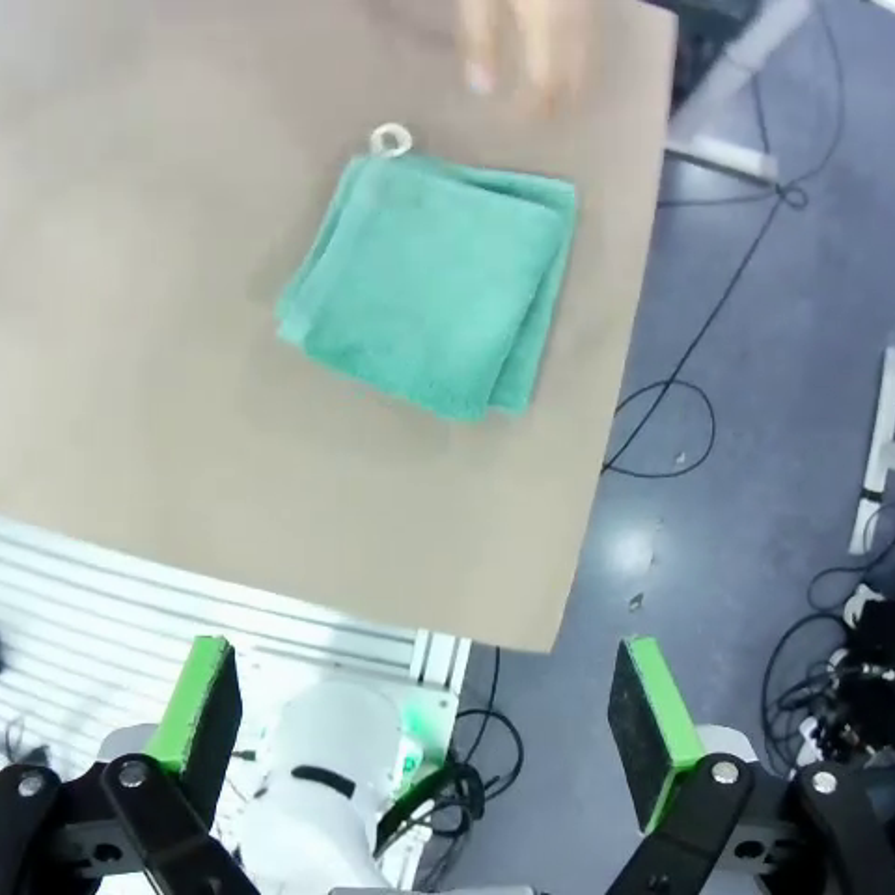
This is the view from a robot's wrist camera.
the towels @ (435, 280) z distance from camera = 504 mm
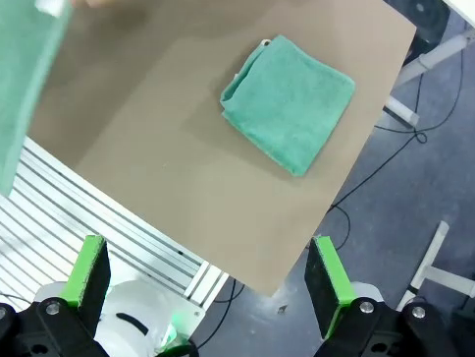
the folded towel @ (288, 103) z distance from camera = 570 mm
